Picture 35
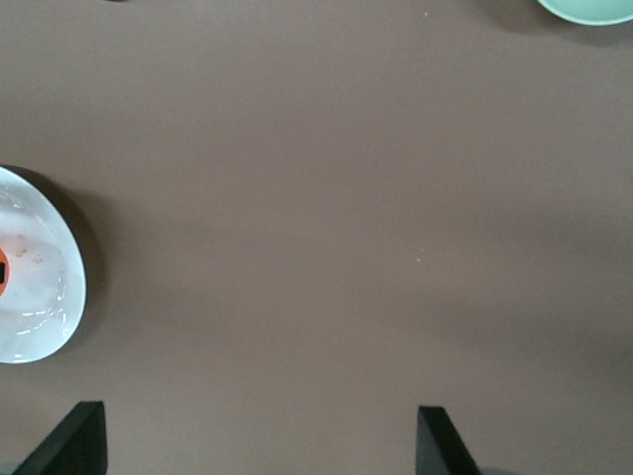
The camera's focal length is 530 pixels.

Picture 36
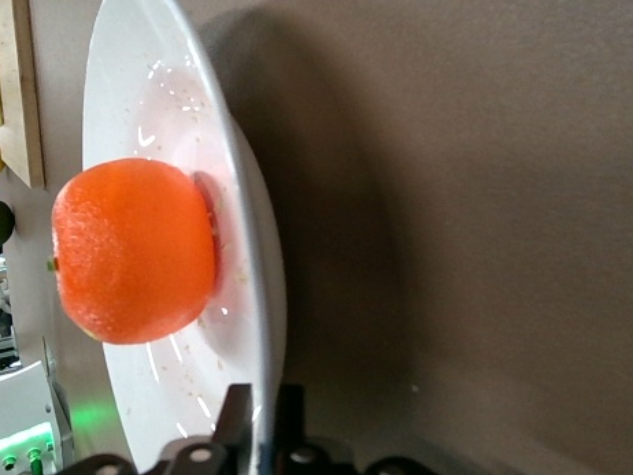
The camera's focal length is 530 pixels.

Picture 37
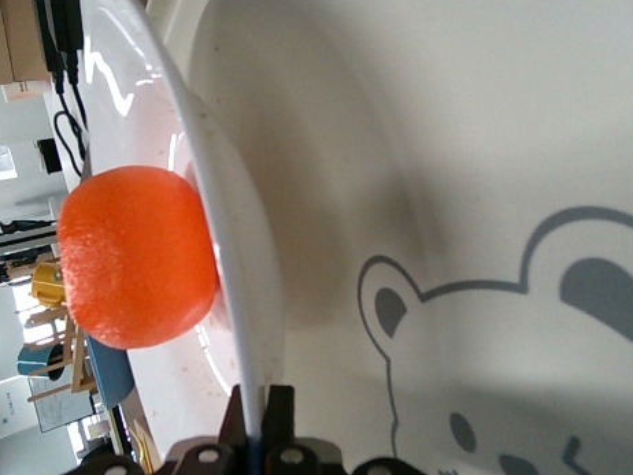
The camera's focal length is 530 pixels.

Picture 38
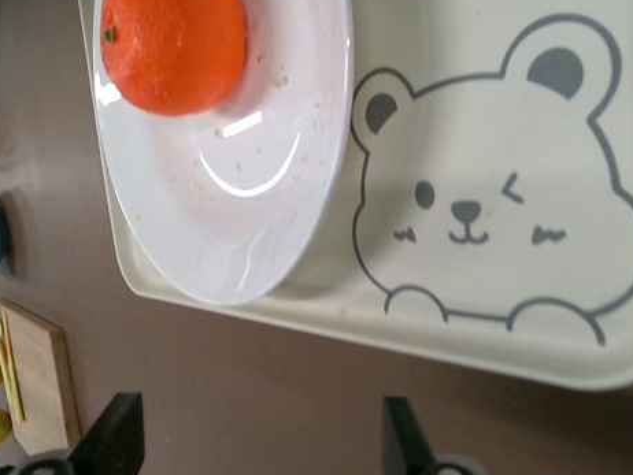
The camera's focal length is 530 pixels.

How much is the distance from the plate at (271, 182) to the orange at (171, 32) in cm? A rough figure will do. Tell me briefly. roughly 9 centimetres
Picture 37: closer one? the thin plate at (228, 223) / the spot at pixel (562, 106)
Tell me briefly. The spot at pixel (562, 106), it seems.
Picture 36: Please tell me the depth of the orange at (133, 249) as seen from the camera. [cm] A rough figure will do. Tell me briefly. 18 centimetres or so.
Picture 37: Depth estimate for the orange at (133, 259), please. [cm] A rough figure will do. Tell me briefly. Close to 18 centimetres.
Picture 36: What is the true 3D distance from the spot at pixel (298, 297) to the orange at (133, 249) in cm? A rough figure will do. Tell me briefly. Estimated: 6 centimetres.
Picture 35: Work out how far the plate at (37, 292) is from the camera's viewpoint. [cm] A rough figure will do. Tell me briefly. Somewhere near 57 centimetres.
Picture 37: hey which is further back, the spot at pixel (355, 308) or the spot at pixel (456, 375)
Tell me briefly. The spot at pixel (355, 308) is further away.
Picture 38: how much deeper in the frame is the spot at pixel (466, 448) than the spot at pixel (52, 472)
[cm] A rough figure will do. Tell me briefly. About 10 centimetres further away.
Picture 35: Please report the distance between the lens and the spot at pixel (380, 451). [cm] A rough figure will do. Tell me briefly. It's roughly 57 centimetres from the lens.
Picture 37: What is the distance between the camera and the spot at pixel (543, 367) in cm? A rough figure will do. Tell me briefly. I'd say 12 centimetres.
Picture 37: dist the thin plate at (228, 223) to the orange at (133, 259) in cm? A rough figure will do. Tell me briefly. I get 7 centimetres.
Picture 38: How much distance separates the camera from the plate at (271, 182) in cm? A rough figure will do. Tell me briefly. Estimated at 26 centimetres.
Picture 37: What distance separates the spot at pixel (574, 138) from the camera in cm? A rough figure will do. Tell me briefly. That's 10 centimetres.
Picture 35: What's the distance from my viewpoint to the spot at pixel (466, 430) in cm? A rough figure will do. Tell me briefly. About 54 centimetres from the camera.
